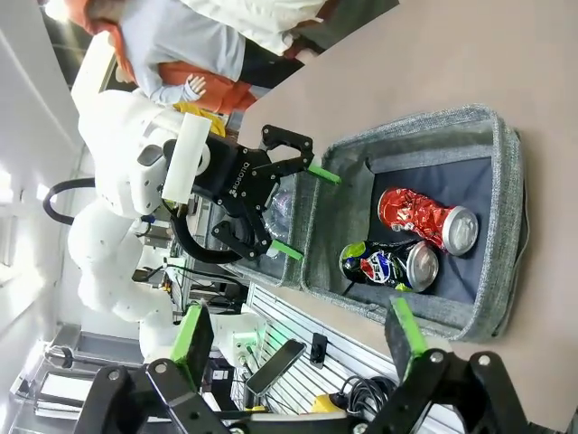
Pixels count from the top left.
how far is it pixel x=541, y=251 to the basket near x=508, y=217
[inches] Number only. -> 2.4
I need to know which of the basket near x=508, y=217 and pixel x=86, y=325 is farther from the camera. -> pixel x=86, y=325
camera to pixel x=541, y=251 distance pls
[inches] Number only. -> 9.8
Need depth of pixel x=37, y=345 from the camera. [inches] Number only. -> 127.6
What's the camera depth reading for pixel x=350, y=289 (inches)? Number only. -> 18.9
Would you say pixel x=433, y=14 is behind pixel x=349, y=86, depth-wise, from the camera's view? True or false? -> False
